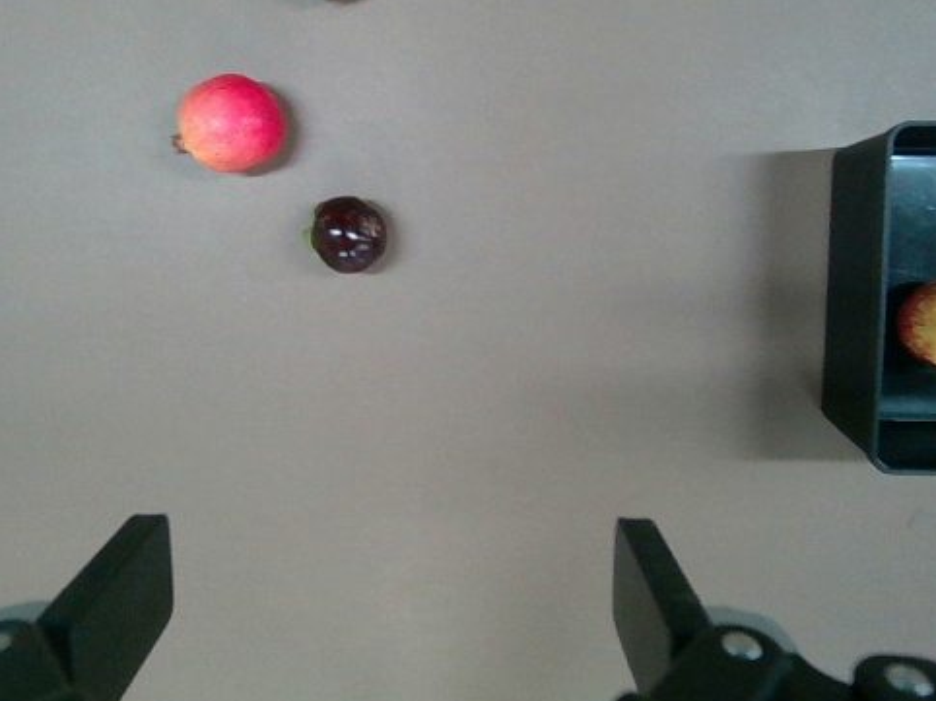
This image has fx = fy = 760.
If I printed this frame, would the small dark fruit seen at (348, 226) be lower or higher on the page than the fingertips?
The small dark fruit seen at (348, 226) is higher in the frame.
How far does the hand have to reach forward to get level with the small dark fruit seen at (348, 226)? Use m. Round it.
Close to 0.42 meters.
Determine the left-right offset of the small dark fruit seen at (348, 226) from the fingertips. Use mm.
Estimate: 60 millimeters to the left.
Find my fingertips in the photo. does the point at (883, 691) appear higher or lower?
The point at (883, 691) is lower in the photo.
